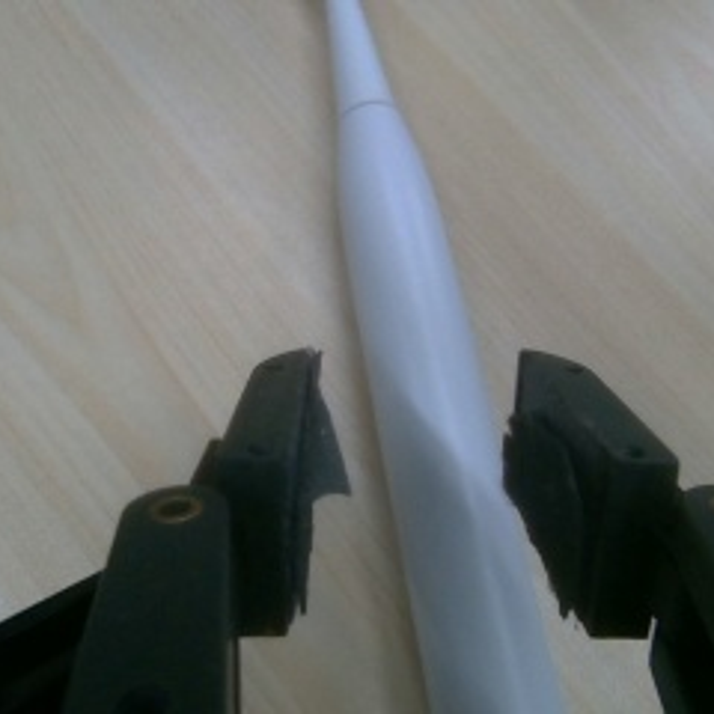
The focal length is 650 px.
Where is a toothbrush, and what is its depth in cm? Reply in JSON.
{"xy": [489, 673], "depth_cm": 12.4}
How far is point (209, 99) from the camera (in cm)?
17.9
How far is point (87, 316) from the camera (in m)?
0.158
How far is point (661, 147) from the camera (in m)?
0.193
